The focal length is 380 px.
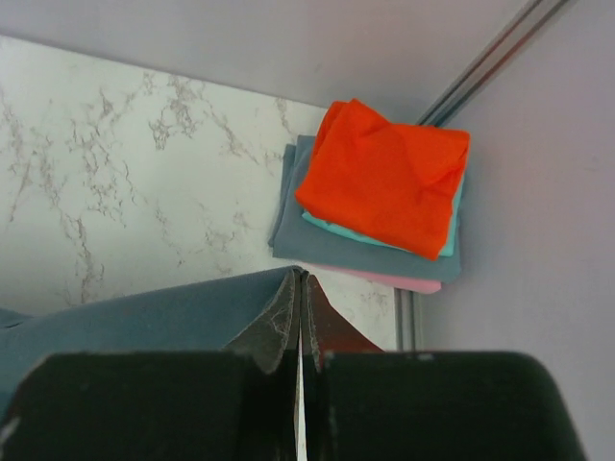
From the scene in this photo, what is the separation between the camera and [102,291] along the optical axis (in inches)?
17.91

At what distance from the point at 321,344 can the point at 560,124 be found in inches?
17.91

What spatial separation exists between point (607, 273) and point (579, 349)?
7.6 centimetres

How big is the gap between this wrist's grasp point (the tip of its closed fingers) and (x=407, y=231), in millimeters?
341

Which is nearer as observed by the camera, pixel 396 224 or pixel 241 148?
pixel 396 224

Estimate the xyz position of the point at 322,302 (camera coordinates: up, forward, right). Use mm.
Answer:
(-21, 112, 5)

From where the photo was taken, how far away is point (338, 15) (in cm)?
48.3

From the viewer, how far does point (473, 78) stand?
54.3 cm

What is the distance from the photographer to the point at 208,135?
566mm

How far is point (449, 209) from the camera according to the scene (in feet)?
1.578

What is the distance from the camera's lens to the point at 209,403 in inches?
1.23

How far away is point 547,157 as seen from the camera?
42.2 cm

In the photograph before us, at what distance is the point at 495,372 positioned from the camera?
33 mm

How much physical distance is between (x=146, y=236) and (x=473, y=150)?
47.6 cm

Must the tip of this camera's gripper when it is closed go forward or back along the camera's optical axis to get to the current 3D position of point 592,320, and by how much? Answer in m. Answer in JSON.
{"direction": "forward", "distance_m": 0.198}

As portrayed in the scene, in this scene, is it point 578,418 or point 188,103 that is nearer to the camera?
point 578,418

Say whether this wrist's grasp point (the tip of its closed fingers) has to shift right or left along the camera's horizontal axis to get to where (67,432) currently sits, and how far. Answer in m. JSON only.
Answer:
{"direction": "left", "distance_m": 0.017}

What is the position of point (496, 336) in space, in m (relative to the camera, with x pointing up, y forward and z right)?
(-0.127, 0.451, 0.230)

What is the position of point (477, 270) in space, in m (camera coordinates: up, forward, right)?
(-0.052, 0.501, 0.229)

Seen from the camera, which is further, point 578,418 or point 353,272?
point 353,272

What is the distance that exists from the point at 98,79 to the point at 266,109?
0.251 meters

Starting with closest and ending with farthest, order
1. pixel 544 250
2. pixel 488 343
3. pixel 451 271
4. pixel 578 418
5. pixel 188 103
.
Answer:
pixel 578 418
pixel 544 250
pixel 488 343
pixel 451 271
pixel 188 103

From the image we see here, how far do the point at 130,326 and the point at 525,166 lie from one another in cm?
45.4

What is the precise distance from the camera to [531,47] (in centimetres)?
46.5

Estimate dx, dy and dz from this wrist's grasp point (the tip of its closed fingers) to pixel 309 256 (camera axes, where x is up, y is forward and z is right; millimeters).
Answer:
(-13, 348, 7)

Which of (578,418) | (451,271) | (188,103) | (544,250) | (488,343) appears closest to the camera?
(578,418)
